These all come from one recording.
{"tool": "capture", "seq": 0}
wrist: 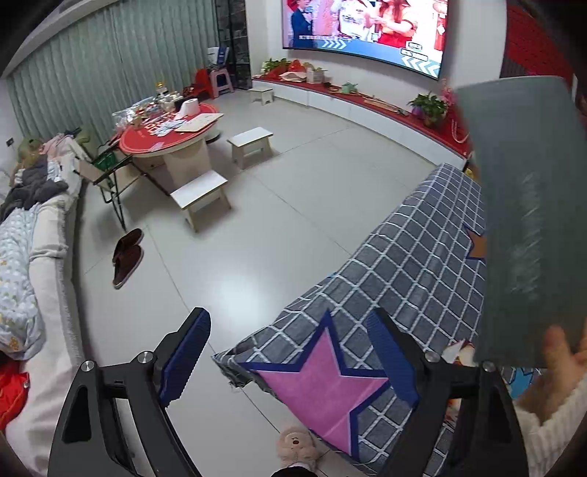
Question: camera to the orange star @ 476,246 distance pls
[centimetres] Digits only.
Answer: 38.3

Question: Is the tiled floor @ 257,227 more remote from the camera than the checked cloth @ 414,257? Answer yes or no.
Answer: yes

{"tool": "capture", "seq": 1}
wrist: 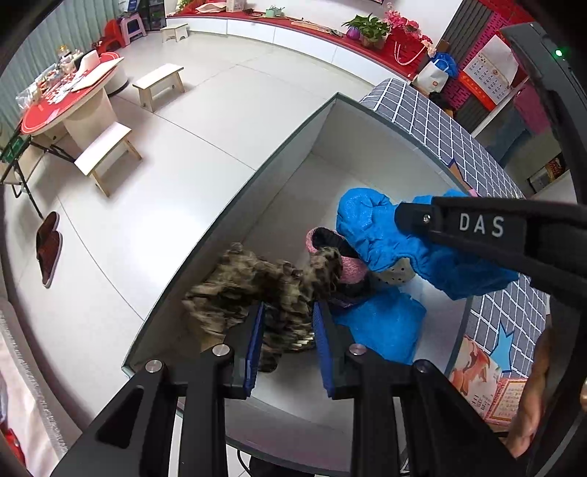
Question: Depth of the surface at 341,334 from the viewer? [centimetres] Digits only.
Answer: 8.7

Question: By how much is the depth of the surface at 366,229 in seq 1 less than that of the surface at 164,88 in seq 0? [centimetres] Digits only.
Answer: 124.9

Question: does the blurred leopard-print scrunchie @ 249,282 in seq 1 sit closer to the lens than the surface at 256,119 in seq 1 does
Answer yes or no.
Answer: yes

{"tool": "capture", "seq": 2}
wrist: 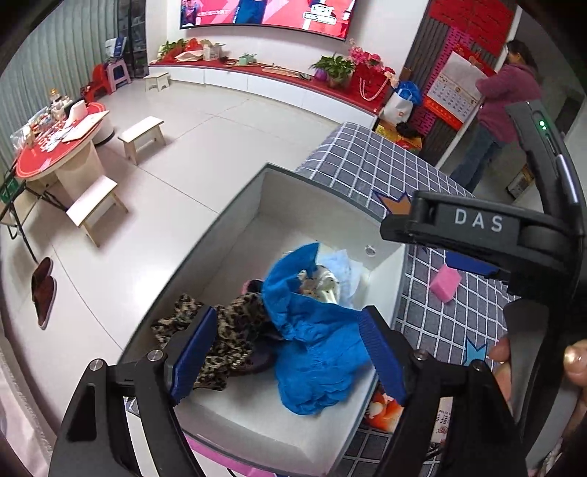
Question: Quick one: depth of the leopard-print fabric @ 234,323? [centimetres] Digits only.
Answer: 16.7

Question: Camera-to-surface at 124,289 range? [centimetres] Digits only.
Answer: 74.5

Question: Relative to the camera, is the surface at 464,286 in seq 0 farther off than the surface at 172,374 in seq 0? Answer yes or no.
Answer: yes

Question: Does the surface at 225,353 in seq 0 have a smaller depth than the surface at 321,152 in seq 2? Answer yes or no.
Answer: yes

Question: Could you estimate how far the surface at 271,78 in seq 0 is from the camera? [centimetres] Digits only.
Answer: 219.3

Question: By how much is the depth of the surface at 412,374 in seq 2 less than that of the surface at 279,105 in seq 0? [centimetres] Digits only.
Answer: 219.7

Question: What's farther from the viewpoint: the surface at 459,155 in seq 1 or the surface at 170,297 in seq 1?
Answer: surface at 459,155 in seq 1

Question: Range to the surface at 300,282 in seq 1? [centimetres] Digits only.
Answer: 12.2

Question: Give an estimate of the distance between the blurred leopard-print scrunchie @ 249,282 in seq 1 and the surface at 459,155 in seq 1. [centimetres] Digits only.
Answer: 52.6

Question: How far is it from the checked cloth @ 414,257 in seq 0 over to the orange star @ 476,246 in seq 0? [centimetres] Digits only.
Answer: 20.3

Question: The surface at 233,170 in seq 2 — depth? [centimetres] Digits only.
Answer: 116.2

